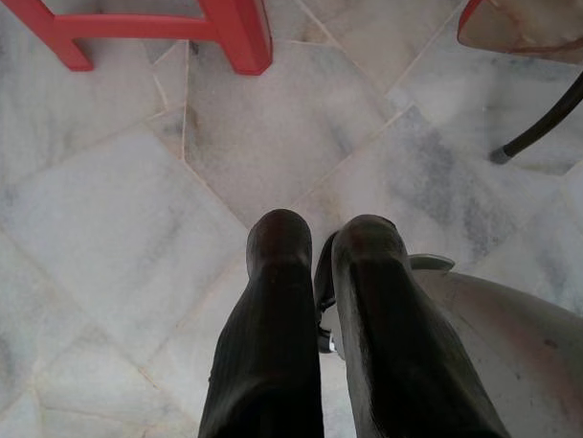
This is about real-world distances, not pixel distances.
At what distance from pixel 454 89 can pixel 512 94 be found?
0.097 meters

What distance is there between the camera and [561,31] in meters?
0.324

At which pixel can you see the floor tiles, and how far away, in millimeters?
[100,241], 641 millimeters

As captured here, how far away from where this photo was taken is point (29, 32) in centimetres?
63.7

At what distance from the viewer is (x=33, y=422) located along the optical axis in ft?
2.125

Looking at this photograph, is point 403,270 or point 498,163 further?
point 498,163

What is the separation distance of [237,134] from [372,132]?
0.725ft

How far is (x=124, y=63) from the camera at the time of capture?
636mm

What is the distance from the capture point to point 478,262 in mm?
640

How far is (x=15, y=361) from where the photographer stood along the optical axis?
0.646 m

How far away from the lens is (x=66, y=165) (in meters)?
0.641

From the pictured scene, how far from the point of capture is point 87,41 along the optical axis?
2.074ft

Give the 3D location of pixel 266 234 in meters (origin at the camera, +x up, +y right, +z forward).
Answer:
(-0.004, -0.006, 0.091)

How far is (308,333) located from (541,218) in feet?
2.310

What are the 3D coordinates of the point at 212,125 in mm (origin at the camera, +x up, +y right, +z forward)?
(153, -130, 637)

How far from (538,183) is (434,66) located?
0.851 ft

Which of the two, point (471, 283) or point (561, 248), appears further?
point (561, 248)

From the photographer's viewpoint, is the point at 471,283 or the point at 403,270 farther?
the point at 471,283
